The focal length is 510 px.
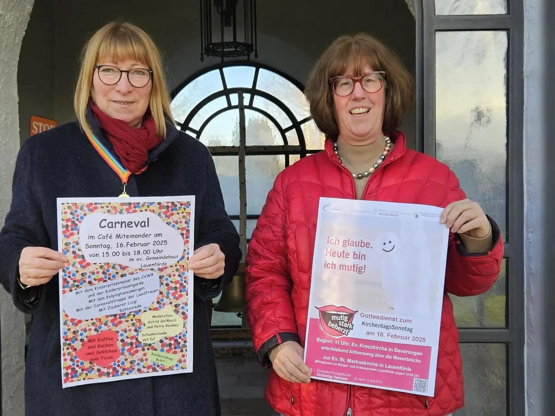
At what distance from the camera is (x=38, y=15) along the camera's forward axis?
6596mm

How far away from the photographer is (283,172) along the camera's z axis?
1.54 m

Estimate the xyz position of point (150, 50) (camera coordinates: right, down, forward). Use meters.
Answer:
(-0.35, -0.43, 1.37)

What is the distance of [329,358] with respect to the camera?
137cm

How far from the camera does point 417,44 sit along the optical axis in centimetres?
208

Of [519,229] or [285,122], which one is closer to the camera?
[519,229]

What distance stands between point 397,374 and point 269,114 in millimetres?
6716

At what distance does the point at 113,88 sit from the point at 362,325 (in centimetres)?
92

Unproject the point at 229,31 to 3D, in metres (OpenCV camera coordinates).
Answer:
(-0.68, -2.50, 7.18)

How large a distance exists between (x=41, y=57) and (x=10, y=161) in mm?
5506

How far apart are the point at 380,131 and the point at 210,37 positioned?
4.56 m

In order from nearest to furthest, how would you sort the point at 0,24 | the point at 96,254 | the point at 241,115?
1. the point at 96,254
2. the point at 0,24
3. the point at 241,115

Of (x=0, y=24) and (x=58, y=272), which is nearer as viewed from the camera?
(x=58, y=272)

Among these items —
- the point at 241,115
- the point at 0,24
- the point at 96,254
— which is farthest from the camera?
the point at 241,115

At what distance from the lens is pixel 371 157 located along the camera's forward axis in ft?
4.92

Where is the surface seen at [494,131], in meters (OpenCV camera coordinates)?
(0.86, -0.31, 2.07)

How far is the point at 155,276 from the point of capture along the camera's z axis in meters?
1.32

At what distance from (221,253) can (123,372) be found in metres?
0.40

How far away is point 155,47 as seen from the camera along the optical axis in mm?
1404

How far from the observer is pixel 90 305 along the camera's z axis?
49.8 inches

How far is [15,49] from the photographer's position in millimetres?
2057

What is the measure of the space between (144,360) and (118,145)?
58cm

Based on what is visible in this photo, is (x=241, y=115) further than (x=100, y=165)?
Yes
